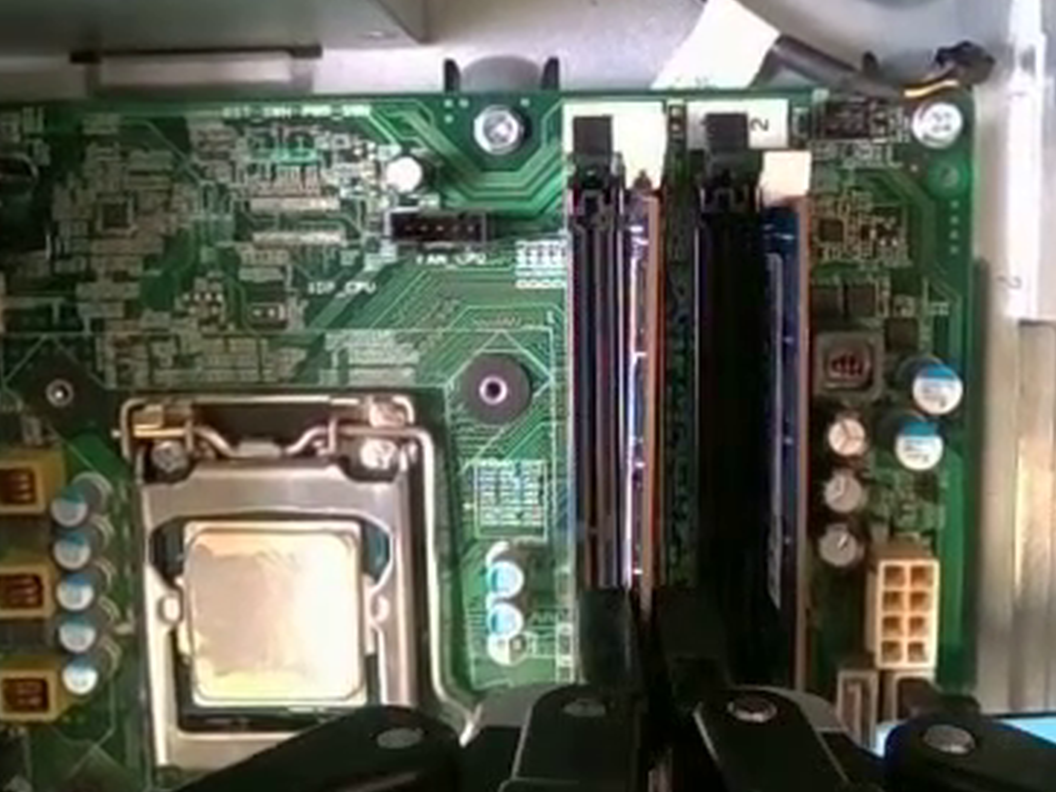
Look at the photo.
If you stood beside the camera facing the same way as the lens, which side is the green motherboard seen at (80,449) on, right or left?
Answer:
left
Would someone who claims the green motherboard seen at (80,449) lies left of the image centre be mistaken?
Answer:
no
